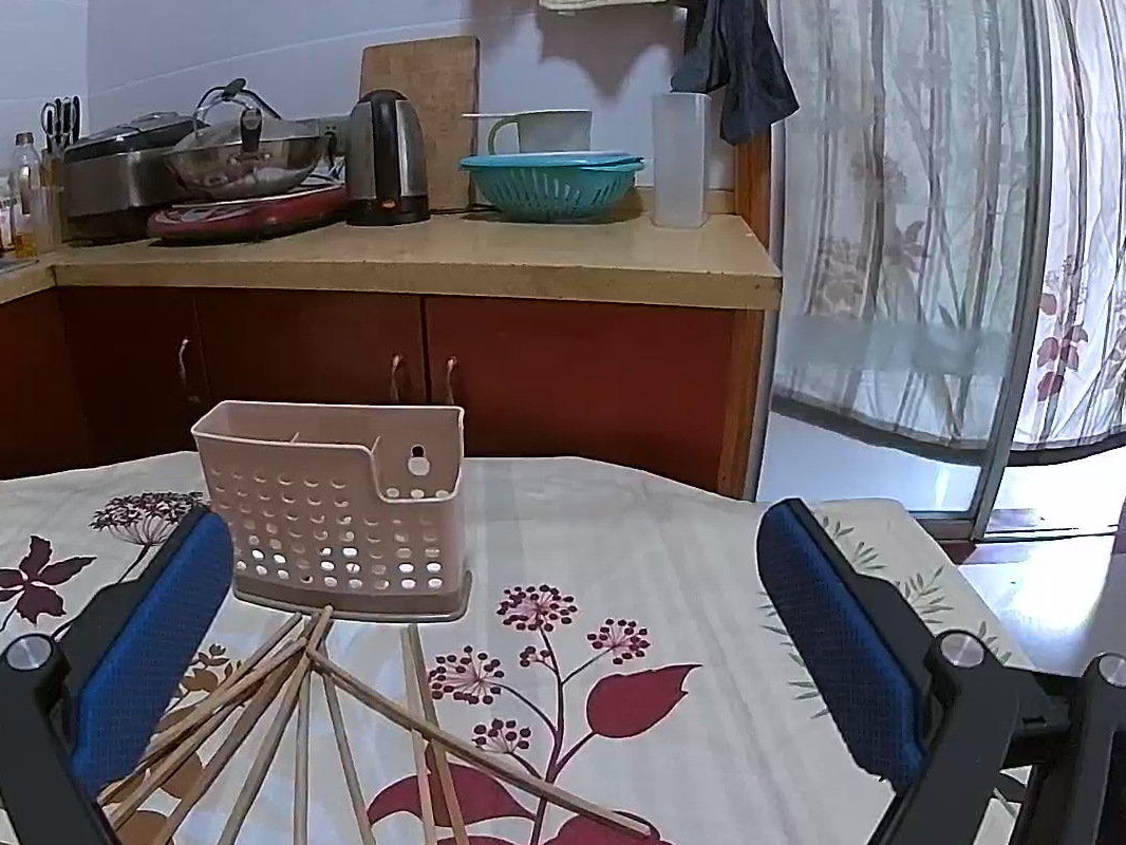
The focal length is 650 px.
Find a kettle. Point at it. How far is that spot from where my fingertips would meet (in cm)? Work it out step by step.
Where the fingertips would meet: at (497, 512), depth ≈ 12.9 cm
Kettle: at (382, 133), depth ≈ 102.4 cm
Ahead = object depth - fingertip depth = 102.4 - 12.9 = 89.5 cm
Right of the fingertips ≈ -18.1 cm
Down from the fingertips ≈ -36.6 cm
Total distance = √(ahead² + right² + down²) = √(89.5² + (-18.1)² + (-36.6)²) = 98.4 cm
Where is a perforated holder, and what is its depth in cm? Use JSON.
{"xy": [341, 505], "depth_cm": 41.1}
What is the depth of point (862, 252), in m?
1.280
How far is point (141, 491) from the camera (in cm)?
61.7
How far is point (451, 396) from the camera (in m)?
0.793
